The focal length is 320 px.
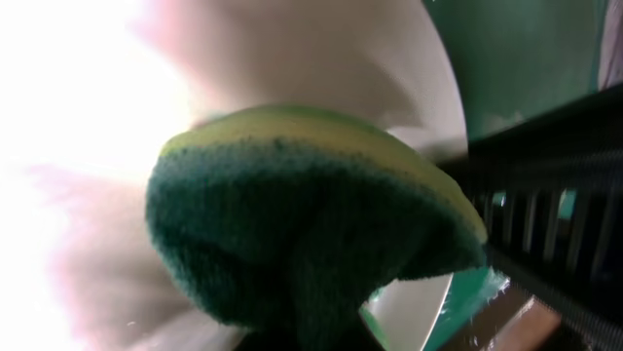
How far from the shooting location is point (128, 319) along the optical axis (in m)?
0.080

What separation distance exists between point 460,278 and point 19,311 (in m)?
0.172

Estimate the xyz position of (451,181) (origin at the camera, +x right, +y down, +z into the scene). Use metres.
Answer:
(0.039, 0.001, 0.088)

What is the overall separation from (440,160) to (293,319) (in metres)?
0.060

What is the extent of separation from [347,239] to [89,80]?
6.6 cm

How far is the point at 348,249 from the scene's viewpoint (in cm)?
8.0

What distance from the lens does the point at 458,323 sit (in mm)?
181

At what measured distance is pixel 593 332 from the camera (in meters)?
0.078

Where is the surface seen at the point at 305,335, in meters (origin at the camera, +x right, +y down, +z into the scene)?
(-0.001, 0.033, 0.066)

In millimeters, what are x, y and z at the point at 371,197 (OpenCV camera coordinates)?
(14, 5, 77)

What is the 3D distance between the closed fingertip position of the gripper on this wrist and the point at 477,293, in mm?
132

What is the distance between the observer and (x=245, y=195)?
0.249ft

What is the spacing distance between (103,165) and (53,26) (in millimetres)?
28

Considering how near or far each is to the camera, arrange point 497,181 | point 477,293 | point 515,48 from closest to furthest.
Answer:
point 497,181
point 515,48
point 477,293

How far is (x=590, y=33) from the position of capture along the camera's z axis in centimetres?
15.0

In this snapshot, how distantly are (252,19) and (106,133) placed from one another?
0.040 metres

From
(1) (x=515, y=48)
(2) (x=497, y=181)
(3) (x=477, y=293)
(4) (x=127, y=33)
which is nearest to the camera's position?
(4) (x=127, y=33)

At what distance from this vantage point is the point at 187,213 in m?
0.077

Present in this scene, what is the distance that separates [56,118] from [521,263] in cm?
11.6

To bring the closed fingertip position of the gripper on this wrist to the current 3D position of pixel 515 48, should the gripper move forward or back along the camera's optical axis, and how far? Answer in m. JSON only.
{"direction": "forward", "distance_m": 0.028}

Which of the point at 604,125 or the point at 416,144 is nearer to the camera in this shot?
the point at 604,125

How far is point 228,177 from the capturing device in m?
0.074

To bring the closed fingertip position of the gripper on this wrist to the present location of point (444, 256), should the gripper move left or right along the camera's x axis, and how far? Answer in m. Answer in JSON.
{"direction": "right", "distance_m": 0.038}

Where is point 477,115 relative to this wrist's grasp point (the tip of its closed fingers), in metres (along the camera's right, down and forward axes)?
(0.067, -0.058, 0.030)

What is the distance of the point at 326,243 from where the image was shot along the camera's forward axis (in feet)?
0.263

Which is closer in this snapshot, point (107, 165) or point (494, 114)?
point (107, 165)

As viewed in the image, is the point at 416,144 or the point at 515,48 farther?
the point at 515,48
